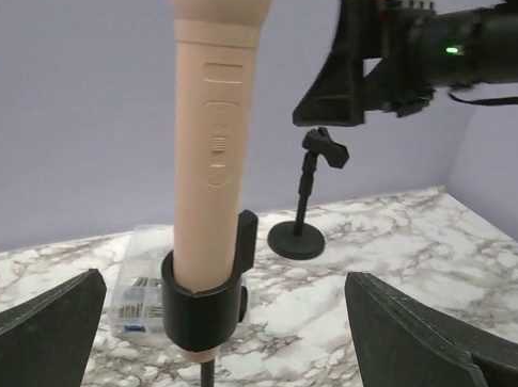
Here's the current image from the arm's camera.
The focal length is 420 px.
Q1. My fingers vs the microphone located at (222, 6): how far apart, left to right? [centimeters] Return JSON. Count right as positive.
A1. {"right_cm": -0.2}

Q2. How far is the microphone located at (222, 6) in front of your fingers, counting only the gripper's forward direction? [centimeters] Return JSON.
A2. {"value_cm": 8.7}

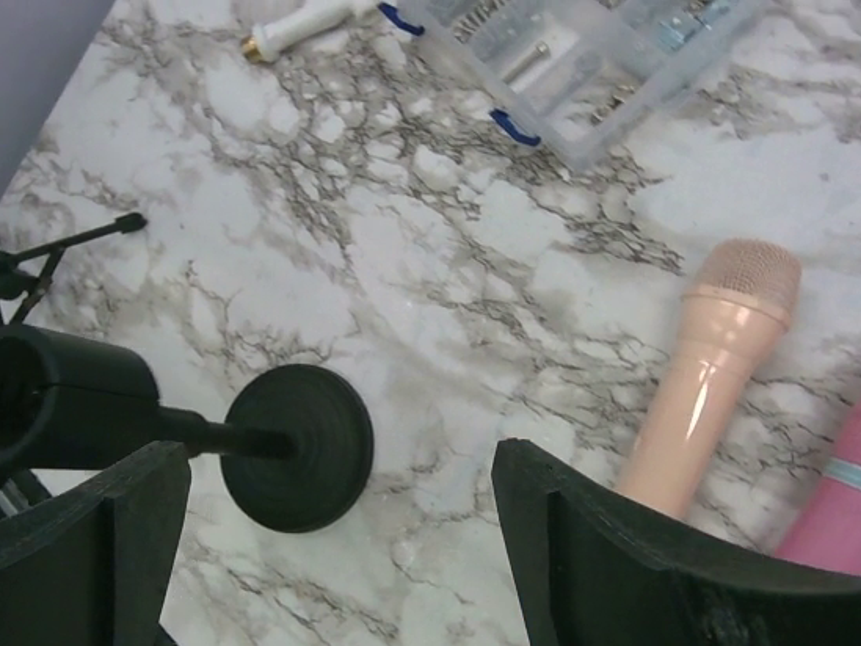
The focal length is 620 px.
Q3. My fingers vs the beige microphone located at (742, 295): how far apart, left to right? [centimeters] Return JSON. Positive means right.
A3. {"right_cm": 17.9}

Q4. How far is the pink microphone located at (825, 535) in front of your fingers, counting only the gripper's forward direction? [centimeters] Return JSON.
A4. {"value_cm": 3.3}

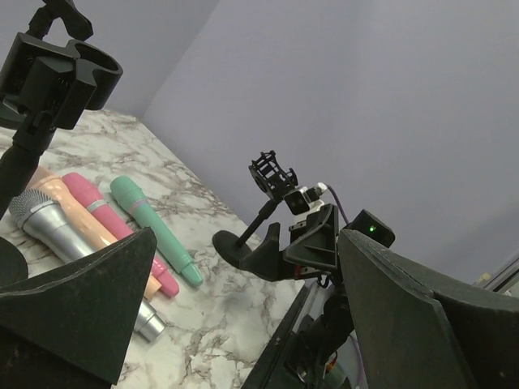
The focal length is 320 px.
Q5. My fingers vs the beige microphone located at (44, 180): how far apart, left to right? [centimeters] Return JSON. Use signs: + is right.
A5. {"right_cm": -27.4}

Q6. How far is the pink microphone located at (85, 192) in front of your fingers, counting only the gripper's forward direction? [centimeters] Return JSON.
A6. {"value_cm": 21.6}

